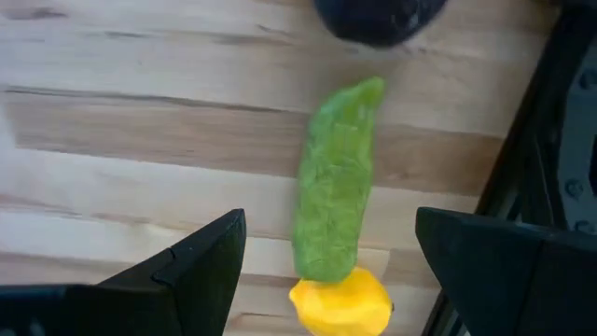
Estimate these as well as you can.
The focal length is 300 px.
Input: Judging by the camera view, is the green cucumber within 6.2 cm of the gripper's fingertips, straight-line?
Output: Yes.
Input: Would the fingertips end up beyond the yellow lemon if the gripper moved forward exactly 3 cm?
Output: No.
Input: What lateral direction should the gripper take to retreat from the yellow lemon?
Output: Left.
